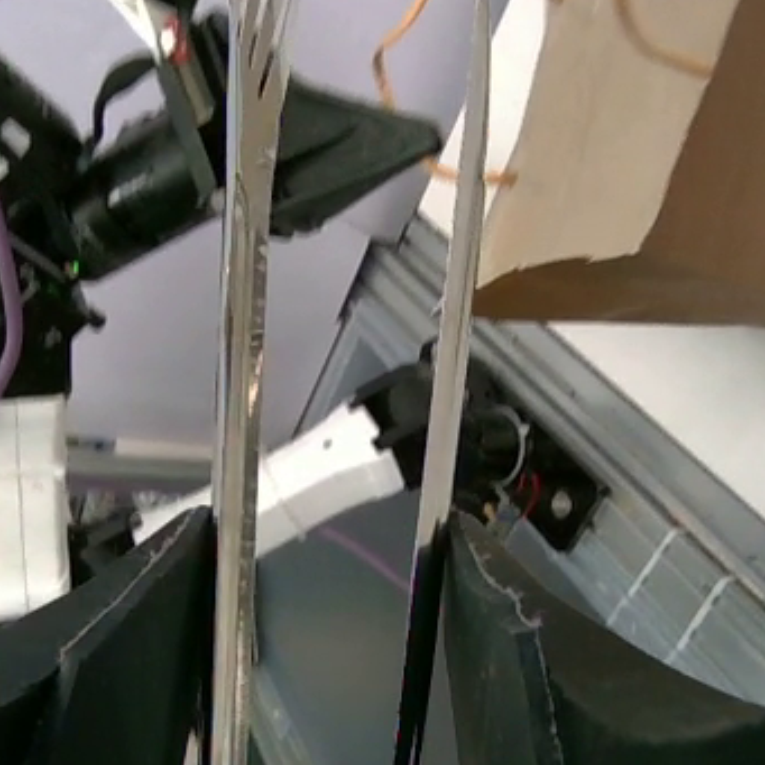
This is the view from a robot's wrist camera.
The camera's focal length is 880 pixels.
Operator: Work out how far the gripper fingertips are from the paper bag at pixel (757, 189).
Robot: 28.5 centimetres
